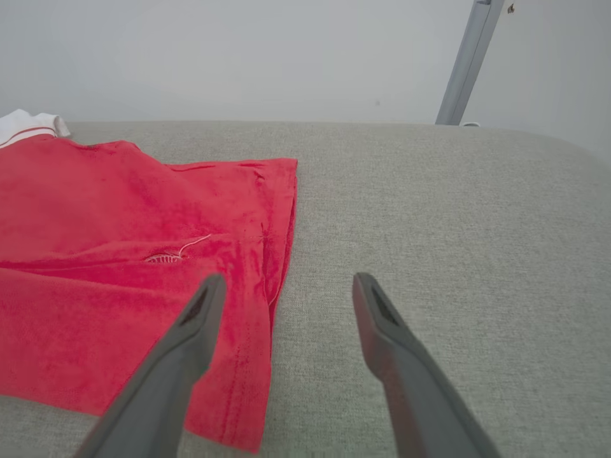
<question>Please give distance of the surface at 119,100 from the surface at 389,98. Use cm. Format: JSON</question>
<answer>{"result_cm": 46.4}</answer>
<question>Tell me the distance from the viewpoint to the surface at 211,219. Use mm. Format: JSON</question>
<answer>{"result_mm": 233}</answer>
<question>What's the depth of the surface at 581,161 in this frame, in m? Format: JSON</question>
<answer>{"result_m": 0.340}</answer>
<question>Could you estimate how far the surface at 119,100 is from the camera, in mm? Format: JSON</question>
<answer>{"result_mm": 512}</answer>
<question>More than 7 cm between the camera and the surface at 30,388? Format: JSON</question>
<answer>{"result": true}</answer>
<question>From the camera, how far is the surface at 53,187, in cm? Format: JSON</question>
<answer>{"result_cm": 24.7}</answer>
